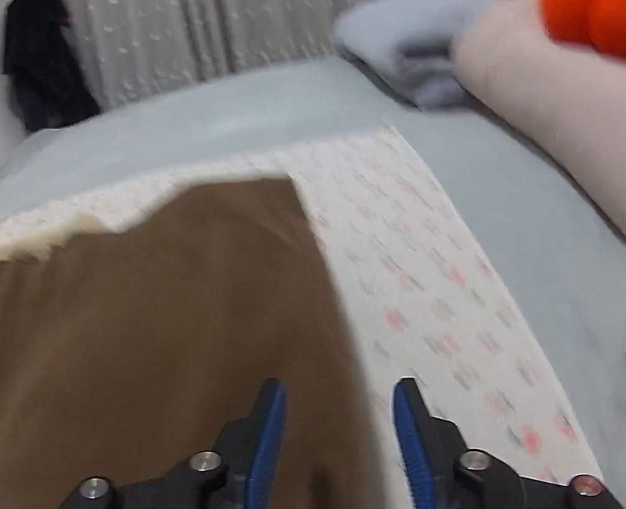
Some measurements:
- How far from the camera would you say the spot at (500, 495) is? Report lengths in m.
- Around 0.059 m.
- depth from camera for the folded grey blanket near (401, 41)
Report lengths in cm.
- It's 63.3 cm away.
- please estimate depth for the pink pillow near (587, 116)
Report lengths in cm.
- It's 34.1 cm away.
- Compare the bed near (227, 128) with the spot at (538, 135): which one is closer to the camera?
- The spot at (538, 135), it seems.
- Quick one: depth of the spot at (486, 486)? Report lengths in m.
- Around 0.063 m.
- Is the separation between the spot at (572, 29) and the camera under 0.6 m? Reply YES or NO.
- YES
